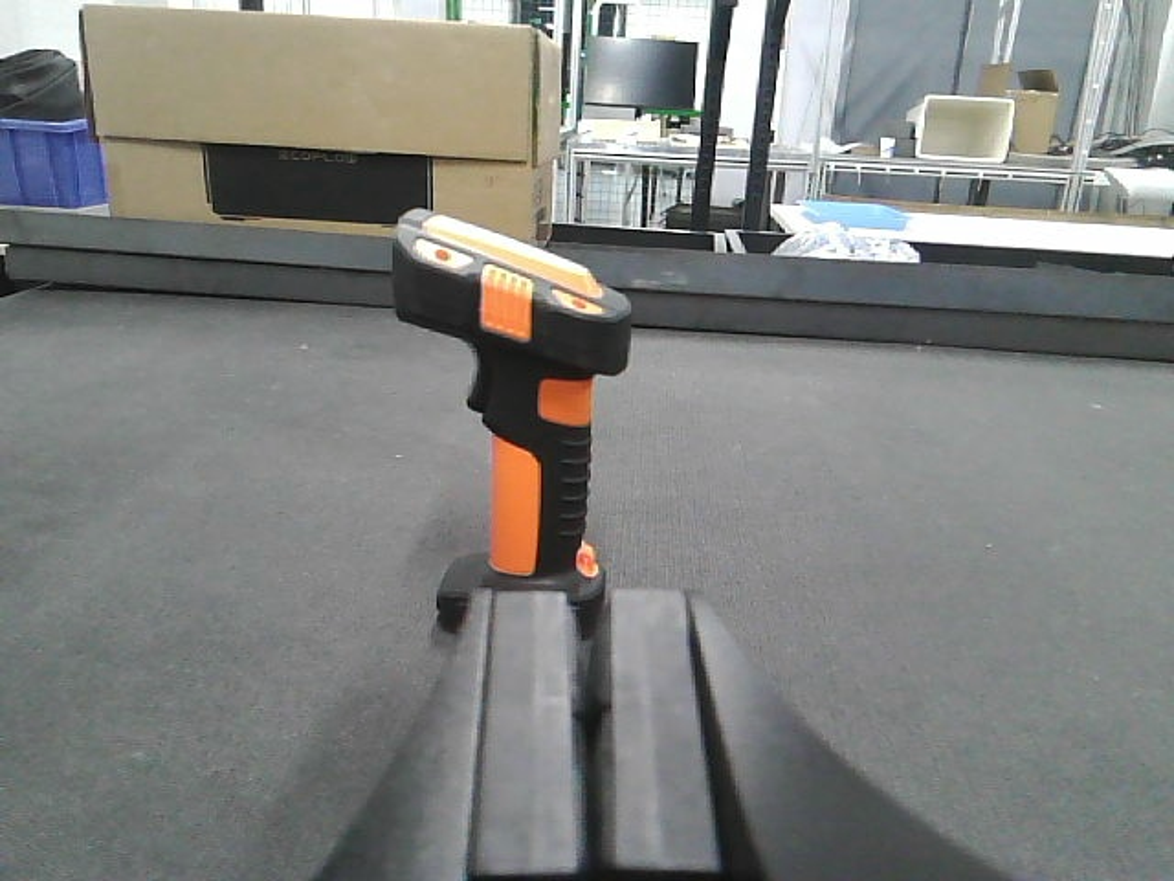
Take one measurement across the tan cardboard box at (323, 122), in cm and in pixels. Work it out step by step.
Real span: about 49.4 cm
Edges: (93, 112), (557, 134)
Span in the image = sqrt((557 - 93)^2 + (134 - 112)^2) = 465 px
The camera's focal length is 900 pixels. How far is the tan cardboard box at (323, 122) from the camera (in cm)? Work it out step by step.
Depth = focal length * real span / span in the image = 900 * 49.4 / 465 = 95.6 cm
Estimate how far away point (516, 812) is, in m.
0.08
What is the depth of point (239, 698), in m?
0.36
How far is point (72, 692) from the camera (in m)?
0.36
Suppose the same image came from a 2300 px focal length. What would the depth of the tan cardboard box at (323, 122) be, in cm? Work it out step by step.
Depth = focal length * real span / span in the image = 2300 * 49.4 / 465 = 244.3 cm
